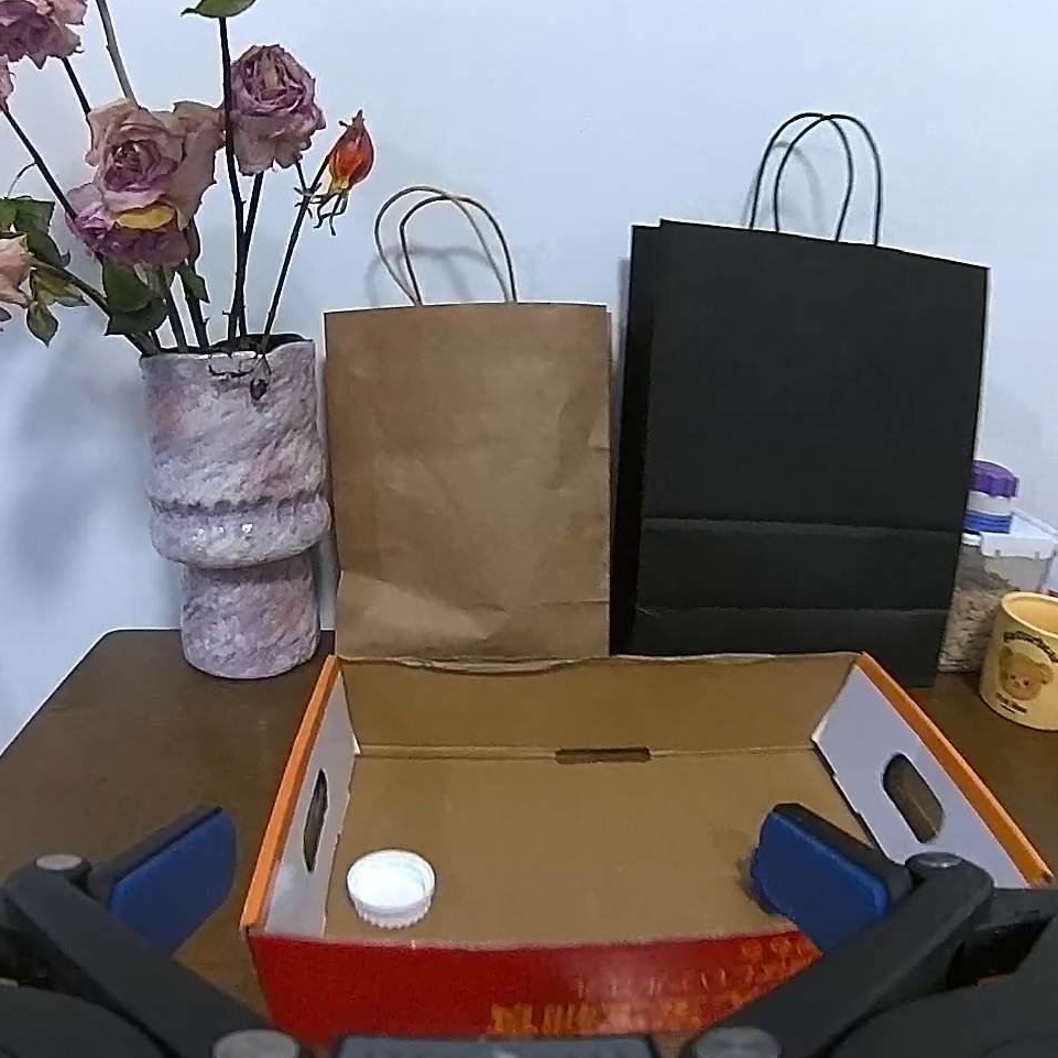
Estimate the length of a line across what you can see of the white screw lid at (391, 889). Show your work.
Real span ≈ 4.1 cm
Edge pixels: (347, 889), (434, 889)
Span in the image = 434 - 347 = 87 px
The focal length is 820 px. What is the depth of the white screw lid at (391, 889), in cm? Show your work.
Distance = focal length * real span / span in the image = 820 * 4.1 / 87 = 38.6 cm
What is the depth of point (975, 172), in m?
0.540
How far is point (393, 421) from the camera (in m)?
0.576
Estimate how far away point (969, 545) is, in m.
0.554
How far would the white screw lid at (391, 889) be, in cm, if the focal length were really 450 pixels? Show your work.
Distance = focal length * real span / span in the image = 450 * 4.1 / 87 = 21.2 cm
